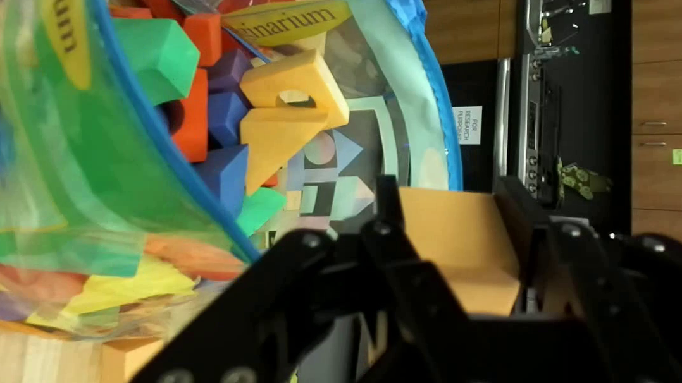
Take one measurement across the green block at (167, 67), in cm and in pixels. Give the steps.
Actual size ≈ 5.1 cm
Edges: (147, 19), (181, 99)
Size in pixels = √((181 − 147)² + (99 − 19)²) = 87 px
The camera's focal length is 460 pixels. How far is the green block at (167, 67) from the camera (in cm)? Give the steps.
Depth = focal length × actual size / size in pixels = 460 × 5.1 / 87 = 27.0 cm
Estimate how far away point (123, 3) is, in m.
0.423
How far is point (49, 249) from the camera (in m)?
0.228
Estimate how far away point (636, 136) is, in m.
2.338
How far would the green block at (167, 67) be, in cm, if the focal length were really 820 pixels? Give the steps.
Depth = focal length × actual size / size in pixels = 820 × 5.1 / 87 = 48.1 cm
